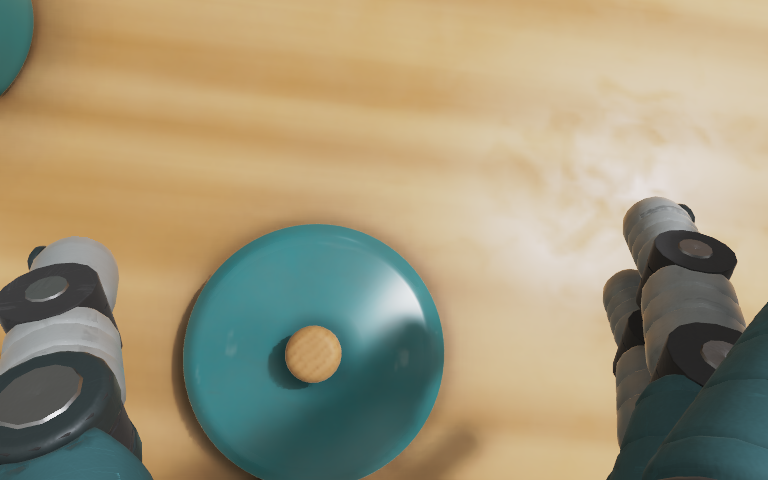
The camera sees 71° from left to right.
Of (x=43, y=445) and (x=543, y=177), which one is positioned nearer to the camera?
(x=43, y=445)

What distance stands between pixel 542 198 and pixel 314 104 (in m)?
0.120

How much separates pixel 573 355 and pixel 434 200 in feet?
0.320

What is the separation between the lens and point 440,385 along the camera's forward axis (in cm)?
22.9

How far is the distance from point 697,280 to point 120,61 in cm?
25.9

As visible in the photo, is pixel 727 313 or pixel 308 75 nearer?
pixel 727 313

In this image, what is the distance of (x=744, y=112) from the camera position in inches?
10.94

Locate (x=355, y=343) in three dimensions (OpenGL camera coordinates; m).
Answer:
(-0.012, -0.042, -0.219)

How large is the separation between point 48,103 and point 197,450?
174mm

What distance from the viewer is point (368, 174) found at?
257 mm

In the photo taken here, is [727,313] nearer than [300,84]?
Yes

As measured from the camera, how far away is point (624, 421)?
0.366 ft

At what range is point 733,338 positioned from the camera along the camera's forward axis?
0.091m

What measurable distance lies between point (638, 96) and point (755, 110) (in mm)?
63

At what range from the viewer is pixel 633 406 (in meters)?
0.112

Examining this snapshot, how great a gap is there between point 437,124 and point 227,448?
17.3 cm

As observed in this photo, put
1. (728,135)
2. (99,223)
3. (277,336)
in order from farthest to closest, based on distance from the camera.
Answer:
(728,135)
(99,223)
(277,336)

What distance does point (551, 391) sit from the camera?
248mm

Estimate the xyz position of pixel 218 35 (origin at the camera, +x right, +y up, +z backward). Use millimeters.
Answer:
(-81, 100, -263)

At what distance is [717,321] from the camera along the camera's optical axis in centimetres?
9.5

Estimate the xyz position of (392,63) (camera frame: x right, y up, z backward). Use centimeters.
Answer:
(0.4, 8.8, -26.7)

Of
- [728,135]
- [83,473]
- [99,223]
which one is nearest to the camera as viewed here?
[83,473]

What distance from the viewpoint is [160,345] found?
238 mm
